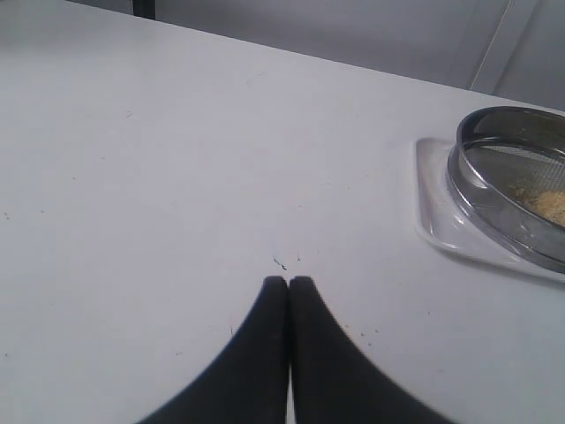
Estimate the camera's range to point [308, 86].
Roughly 604 mm.
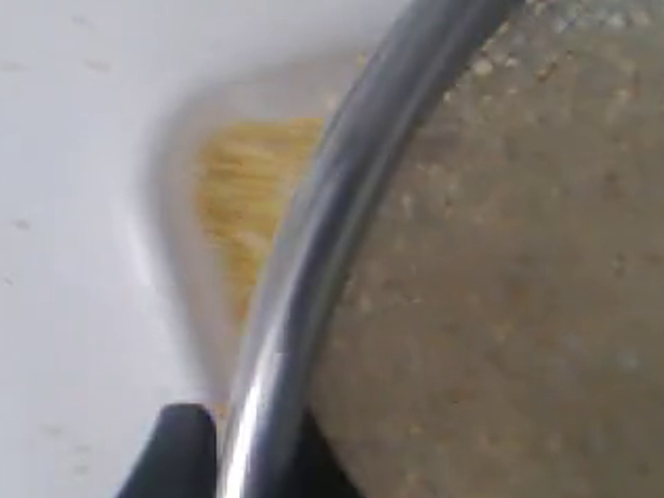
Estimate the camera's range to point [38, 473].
Roughly 210 mm.
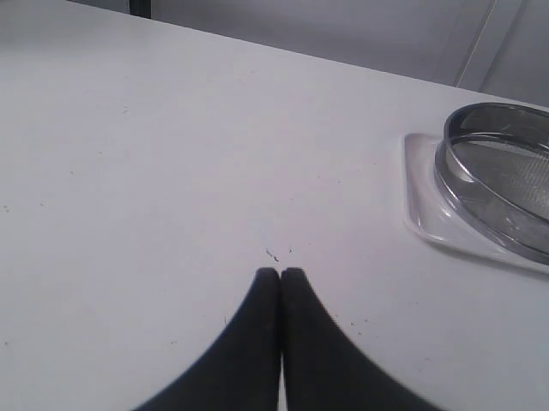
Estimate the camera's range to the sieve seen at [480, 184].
Roughly 377 mm.
